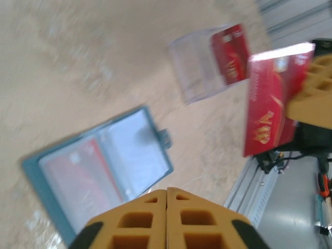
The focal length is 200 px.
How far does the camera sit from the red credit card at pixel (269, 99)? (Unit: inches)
5.9 inches
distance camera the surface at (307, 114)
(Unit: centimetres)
15.6 centimetres
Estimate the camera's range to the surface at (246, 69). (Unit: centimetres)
34.7 centimetres
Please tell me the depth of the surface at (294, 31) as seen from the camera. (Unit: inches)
24.9 inches
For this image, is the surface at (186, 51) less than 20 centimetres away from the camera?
No
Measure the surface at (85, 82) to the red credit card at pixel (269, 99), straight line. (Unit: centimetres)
19.4 centimetres
